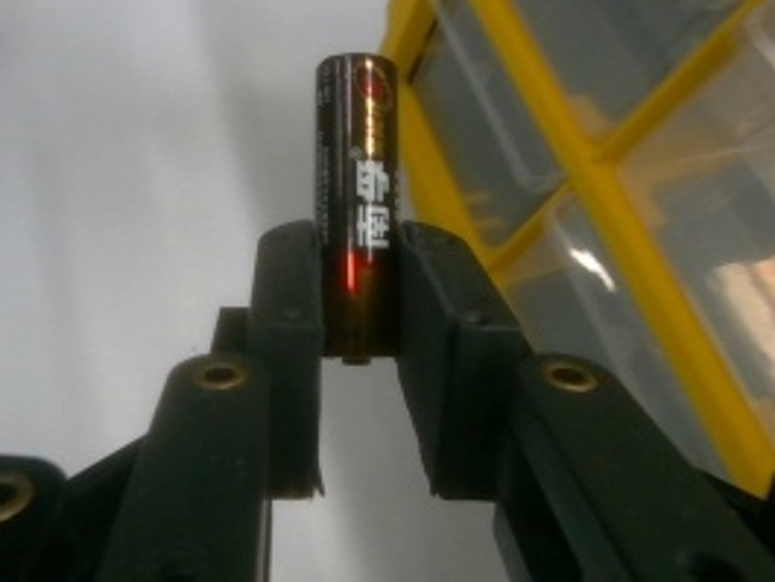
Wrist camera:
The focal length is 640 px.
**Question:** will need to grip the battery at (x=355, y=77), how wide is it
I need it in millimetres. Roughly is fine. Return JSON.
**Answer:** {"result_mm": 14}

**Question:** So how long's the battery at (x=355, y=77) in millimetres? Roughly is fine. Return JSON.
**Answer:** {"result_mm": 55}

**Question:** Identify the one closer to the camera: the battery at (x=355, y=77) or the yellow-framed drawer organiser at (x=653, y=33). Return JSON.
**Answer:** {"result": "battery"}

